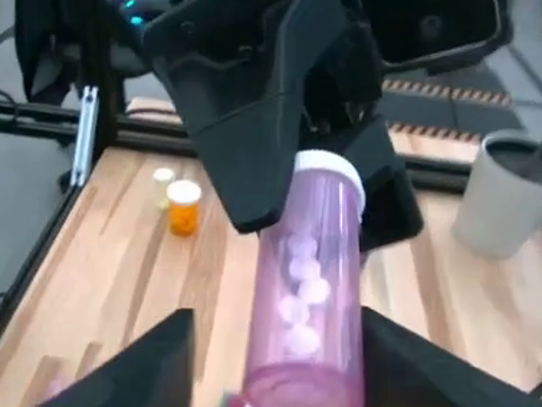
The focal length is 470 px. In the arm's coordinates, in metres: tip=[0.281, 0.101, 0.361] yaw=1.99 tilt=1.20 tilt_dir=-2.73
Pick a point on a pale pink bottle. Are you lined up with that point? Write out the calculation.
Pale pink bottle: pixel (302, 377)
Where the gripper would land if lowered vertically: (270, 328)
Offset right in the image: about 0.003 m
Offset up in the image: about -0.020 m
Image right, in the arm's axes = (cos(yaw), sin(yaw)) = (cos(1.99), sin(1.99)) = (-0.407, 0.913)
Image up, in the arm's axes = (-sin(yaw), cos(yaw)) = (-0.913, -0.407)
Move = offset right * image right + offset up * image up = 0.003 * (-0.407, 0.913) + (-0.020) * (-0.913, -0.407) = (0.017, 0.011) m
Target = tip + move = (0.281, 0.101) + (0.017, 0.011) = (0.298, 0.112) m
Distance to move = sqrt(0.017^2 + 0.011^2) = 0.02025 m
Lined up (within 0.02 m)? 0.02025 >= 0.02, so no
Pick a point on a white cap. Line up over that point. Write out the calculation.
White cap: pixel (315, 158)
Where the gripper would land if lowered vertically: (270, 328)
Offset right in the image: about 0.011 m
Offset up in the image: about 0.038 m
Image right, in the arm's axes = (cos(yaw), sin(yaw)) = (cos(1.99), sin(1.99)) = (-0.407, 0.913)
Image up, in the arm's axes = (-sin(yaw), cos(yaw)) = (-0.913, -0.407)
Move = offset right * image right + offset up * image up = 0.011 * (-0.407, 0.913) + 0.038 * (-0.913, -0.407) = (-0.039, -0.005) m
Target = tip + move = (0.281, 0.101) + (-0.039, -0.005) = (0.242, 0.096) m
Distance to move = sqrt((-0.039)^2 + (-0.005)^2) = 0.039 m
Lined up before moving (within 0.02 m)? 0.039 >= 0.02, so no
